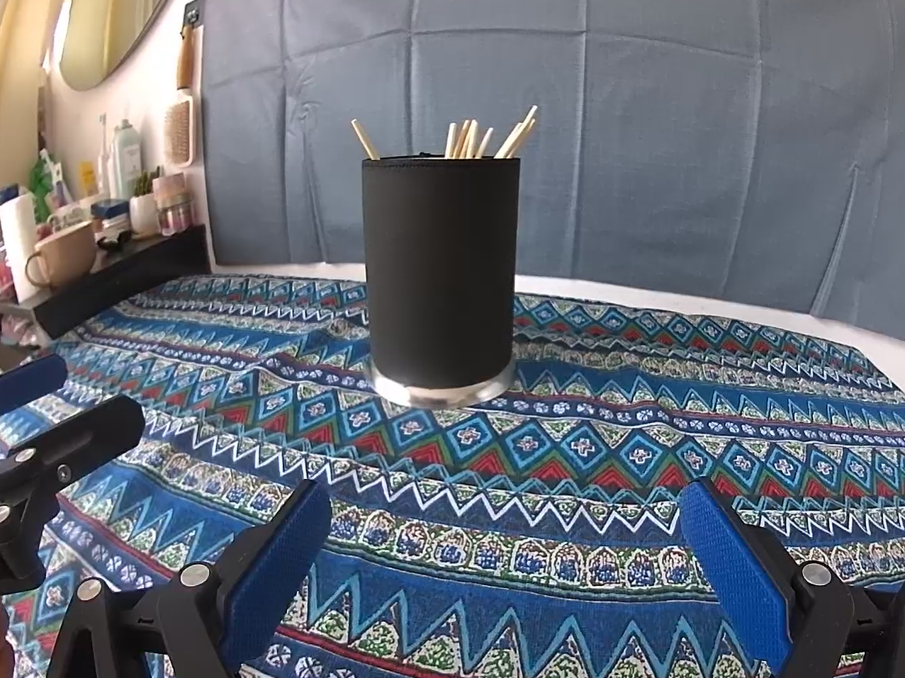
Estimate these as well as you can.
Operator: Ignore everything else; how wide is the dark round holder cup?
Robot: 0.100 metres.
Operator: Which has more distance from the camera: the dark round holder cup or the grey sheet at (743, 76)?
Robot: The grey sheet.
